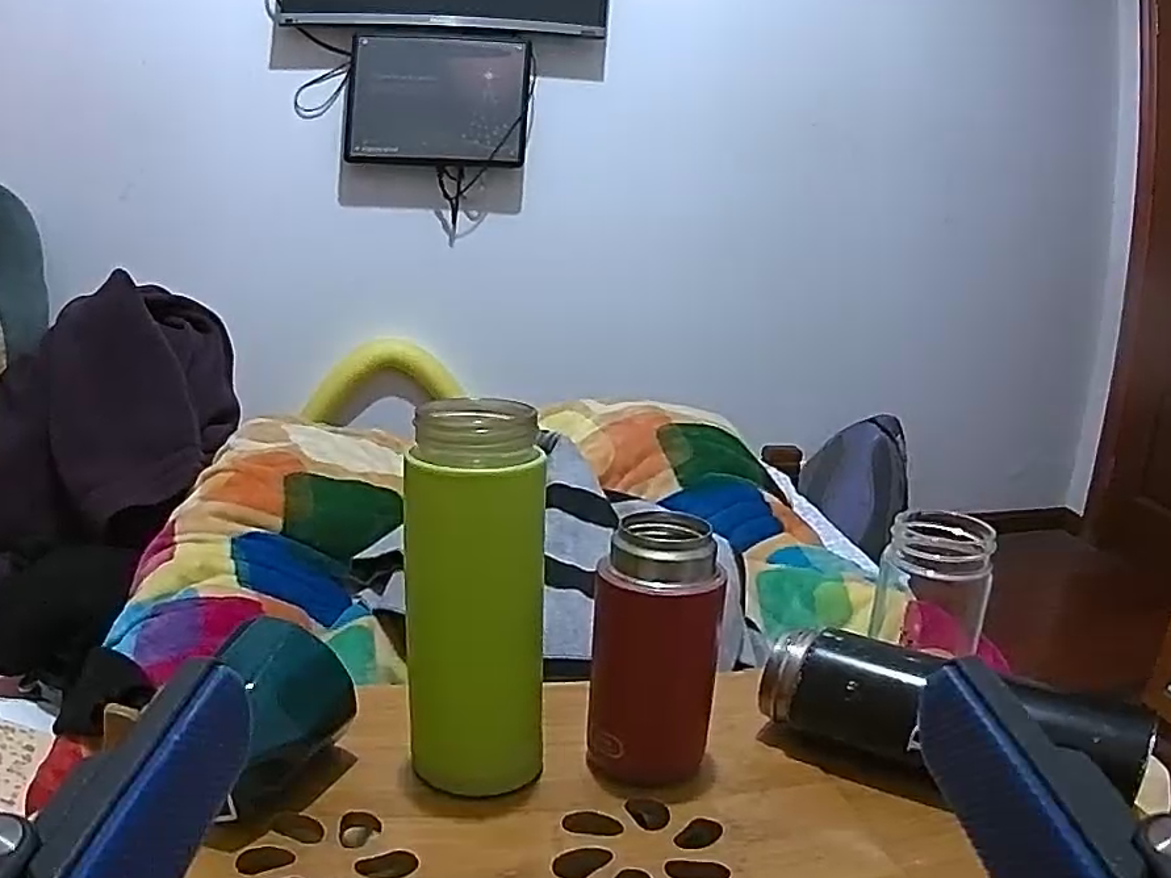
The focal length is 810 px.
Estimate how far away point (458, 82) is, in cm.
162.6
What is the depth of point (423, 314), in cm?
182.4
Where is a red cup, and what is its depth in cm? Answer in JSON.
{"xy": [655, 649], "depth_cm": 34.8}
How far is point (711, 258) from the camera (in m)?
1.918
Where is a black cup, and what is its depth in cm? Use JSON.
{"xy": [889, 695], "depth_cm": 36.1}
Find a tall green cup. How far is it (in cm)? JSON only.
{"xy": [475, 597], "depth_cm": 33.1}
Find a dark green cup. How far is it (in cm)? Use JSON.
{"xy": [287, 702], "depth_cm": 32.6}
